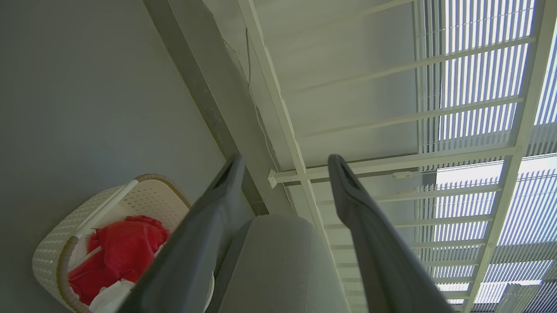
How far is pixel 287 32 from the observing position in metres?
0.869

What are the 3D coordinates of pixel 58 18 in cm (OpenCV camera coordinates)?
(-41.8, -25.1, 37.6)

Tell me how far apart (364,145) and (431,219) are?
19.35 inches

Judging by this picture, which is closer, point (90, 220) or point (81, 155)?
point (90, 220)

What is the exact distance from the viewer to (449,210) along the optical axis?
98.7 centimetres

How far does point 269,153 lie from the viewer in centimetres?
109.1

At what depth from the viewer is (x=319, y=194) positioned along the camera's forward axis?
1244 millimetres

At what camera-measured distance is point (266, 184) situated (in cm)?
98.7

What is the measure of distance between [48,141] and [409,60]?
1.101 metres

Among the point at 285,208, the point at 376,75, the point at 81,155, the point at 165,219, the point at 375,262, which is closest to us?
the point at 375,262

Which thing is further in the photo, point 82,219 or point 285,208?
point 285,208

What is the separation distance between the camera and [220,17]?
79.9 centimetres

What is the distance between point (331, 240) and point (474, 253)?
0.751 meters

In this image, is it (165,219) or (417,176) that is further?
(417,176)

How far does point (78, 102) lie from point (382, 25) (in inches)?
37.86

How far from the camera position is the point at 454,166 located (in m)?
0.889

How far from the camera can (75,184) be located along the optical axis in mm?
368

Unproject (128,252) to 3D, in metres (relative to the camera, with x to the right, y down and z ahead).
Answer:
(-0.276, 0.191, 0.382)

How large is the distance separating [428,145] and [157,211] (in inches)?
39.24

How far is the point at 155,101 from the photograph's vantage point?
566 millimetres

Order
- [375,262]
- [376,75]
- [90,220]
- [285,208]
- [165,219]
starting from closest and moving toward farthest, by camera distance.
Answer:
1. [375,262]
2. [90,220]
3. [165,219]
4. [376,75]
5. [285,208]

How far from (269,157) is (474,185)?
37.47 inches

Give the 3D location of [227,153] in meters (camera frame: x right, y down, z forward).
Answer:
(-0.190, 0.014, 0.816)
